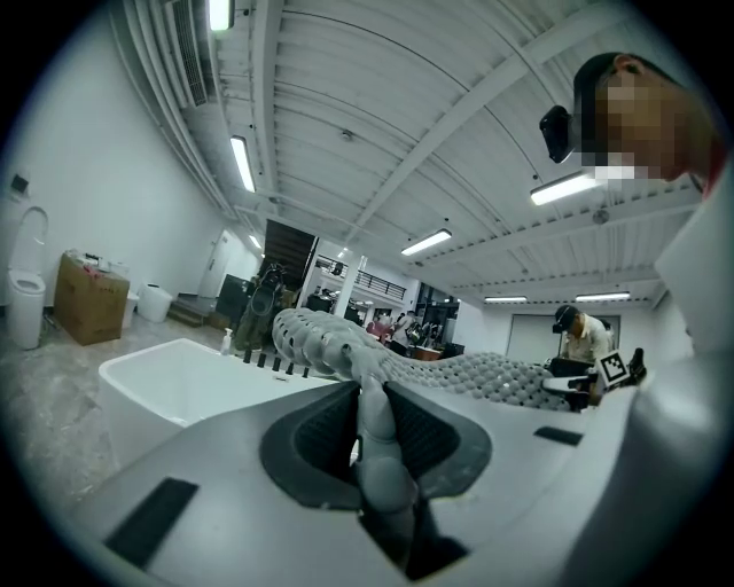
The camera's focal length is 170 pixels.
viewer distance to the spot at [479, 233]: 2.5 meters
the spot at [241, 306]-the spot at [358, 151] closer to camera: The spot at [358, 151]
the spot at [460, 251] range from camera: 3.1 meters
the spot at [296, 235] distance to camera: 4.1 meters
the spot at [474, 234] distance from viewpoint: 2.6 meters
depth reading for the spot at [508, 318]: 4.8 meters
